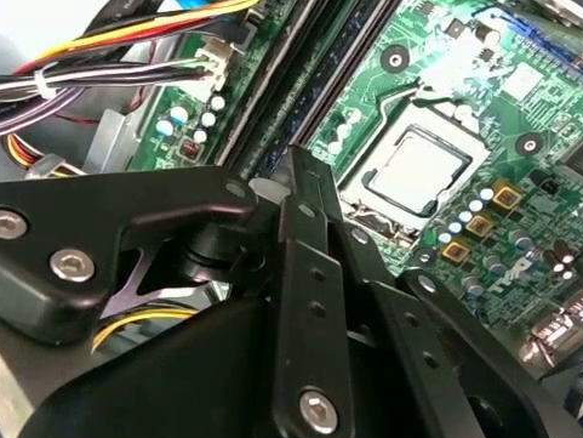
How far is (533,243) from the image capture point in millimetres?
249

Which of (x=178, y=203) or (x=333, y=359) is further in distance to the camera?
(x=178, y=203)

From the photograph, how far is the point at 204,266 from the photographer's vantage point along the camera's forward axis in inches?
4.44

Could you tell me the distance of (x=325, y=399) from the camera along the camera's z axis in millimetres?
68

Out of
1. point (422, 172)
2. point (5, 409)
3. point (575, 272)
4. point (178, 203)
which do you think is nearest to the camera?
point (5, 409)

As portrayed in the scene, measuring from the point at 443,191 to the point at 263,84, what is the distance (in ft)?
0.32

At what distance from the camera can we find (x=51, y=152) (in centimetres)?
24.3

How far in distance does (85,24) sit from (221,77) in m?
0.08

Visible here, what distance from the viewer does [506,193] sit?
0.23 metres

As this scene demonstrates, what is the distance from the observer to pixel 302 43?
0.19 meters

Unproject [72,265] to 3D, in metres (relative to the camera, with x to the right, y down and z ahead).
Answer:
(-0.034, 0.007, 0.073)

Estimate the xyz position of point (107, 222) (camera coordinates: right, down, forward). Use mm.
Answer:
(-33, 1, 85)

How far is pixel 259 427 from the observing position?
6.4cm

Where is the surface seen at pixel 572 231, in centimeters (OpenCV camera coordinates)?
(14.1, 0.6, 24.8)

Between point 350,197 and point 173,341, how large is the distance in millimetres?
170

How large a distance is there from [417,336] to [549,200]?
180 mm

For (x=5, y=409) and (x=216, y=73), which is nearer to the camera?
(x=5, y=409)

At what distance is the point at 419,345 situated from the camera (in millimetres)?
90

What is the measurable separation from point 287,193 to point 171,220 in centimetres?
5.2

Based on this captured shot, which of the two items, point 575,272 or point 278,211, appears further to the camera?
point 575,272

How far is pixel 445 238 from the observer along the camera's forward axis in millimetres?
244

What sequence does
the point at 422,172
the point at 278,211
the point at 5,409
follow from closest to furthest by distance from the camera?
1. the point at 5,409
2. the point at 278,211
3. the point at 422,172

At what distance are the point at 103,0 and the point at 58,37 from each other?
0.097 ft
